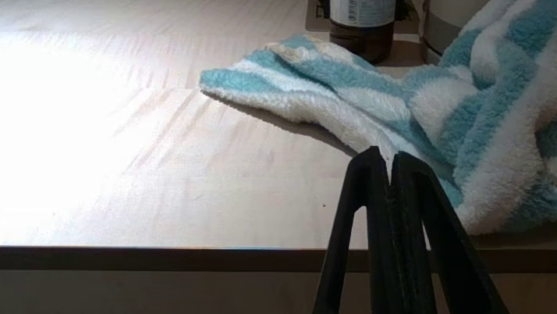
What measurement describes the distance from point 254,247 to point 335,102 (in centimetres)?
13.0

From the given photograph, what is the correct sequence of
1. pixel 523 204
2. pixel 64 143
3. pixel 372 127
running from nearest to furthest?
pixel 523 204 < pixel 372 127 < pixel 64 143

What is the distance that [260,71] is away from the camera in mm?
449

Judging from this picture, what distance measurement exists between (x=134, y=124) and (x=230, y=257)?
6.64 inches

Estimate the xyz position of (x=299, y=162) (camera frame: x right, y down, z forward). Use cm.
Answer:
(1.6, 0.5, 36.6)

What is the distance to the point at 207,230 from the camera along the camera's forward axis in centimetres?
31.1

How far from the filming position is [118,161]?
377 mm

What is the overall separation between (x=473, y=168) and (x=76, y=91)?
0.352 metres

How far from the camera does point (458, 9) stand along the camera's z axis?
43.9 cm

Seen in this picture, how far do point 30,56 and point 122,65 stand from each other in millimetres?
95

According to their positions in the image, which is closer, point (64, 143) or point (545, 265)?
point (545, 265)

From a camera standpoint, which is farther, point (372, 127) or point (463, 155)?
point (372, 127)

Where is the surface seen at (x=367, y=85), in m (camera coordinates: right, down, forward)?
(0.071, -0.057, 0.402)

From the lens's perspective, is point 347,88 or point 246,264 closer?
point 246,264

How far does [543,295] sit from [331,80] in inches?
9.05

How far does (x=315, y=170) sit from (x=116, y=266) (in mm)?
142

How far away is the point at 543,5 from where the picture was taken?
33.0 cm

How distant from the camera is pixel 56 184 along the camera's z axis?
35.7 cm

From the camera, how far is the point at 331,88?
0.429 m

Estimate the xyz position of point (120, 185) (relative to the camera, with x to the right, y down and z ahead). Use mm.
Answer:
(-104, 20, 354)

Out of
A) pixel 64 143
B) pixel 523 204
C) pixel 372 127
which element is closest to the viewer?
pixel 523 204

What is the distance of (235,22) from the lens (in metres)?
0.607

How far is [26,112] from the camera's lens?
17.35 inches
